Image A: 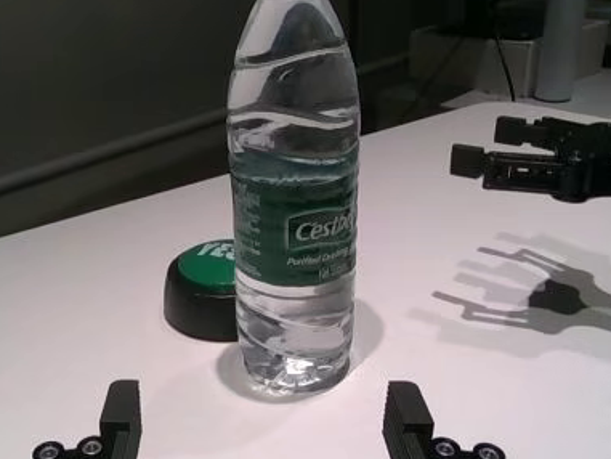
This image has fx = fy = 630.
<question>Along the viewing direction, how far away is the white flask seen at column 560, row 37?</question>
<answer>1.14 m.</answer>
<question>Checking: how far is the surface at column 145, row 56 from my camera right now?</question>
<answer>0.98 m.</answer>
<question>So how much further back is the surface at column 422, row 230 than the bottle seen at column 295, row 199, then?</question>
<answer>0.26 m.</answer>
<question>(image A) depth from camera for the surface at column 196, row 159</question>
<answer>1.09 m.</answer>
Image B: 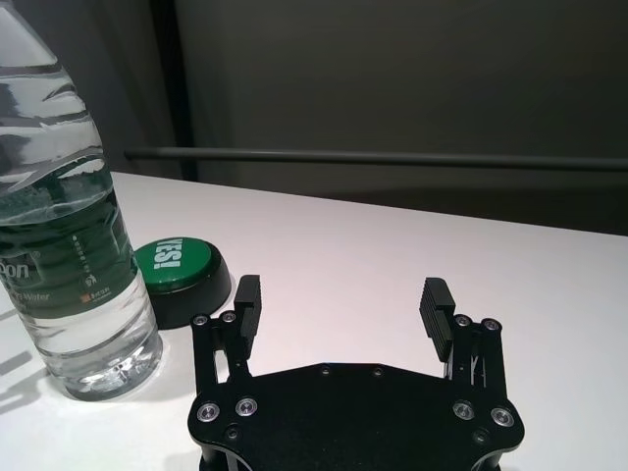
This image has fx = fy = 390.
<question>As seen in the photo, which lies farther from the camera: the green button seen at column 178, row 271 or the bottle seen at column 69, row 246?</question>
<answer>The green button.</answer>
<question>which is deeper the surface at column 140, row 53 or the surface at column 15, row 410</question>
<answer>The surface at column 140, row 53.</answer>
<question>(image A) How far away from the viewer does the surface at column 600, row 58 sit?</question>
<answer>1.36 m.</answer>
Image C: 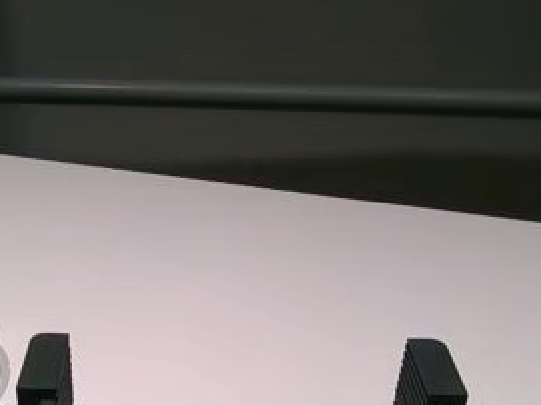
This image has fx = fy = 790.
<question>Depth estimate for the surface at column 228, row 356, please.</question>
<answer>0.33 m.</answer>
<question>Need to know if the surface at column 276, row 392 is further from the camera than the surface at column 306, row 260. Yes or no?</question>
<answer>No.</answer>
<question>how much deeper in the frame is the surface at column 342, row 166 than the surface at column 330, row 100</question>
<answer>0.19 m.</answer>
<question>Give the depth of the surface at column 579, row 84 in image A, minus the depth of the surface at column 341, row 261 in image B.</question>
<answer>0.91 m.</answer>
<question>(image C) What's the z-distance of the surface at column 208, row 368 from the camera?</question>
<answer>0.32 m.</answer>
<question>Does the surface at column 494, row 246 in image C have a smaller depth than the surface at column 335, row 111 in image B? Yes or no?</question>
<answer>Yes.</answer>
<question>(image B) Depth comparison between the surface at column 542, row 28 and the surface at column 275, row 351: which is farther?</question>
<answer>The surface at column 542, row 28.</answer>
